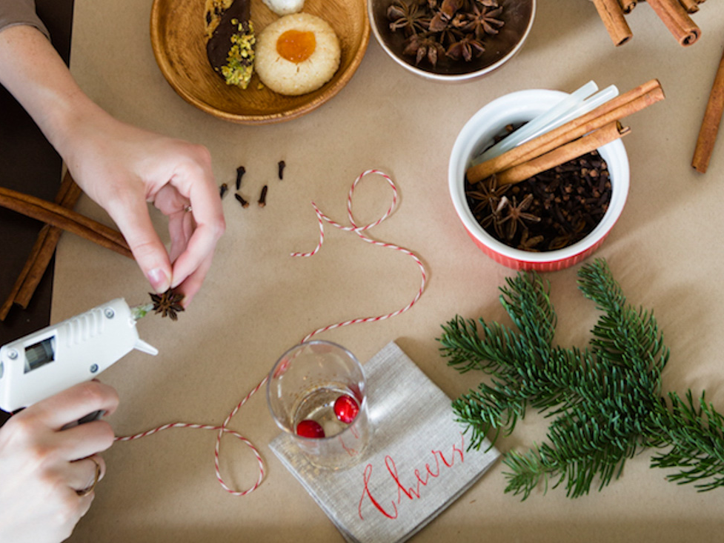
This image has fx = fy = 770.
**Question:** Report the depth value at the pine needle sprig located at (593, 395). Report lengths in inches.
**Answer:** ~17 in

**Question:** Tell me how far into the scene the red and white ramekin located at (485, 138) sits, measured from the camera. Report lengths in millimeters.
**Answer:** ~473 mm

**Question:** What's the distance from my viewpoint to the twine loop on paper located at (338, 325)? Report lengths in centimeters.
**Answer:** ~48 cm

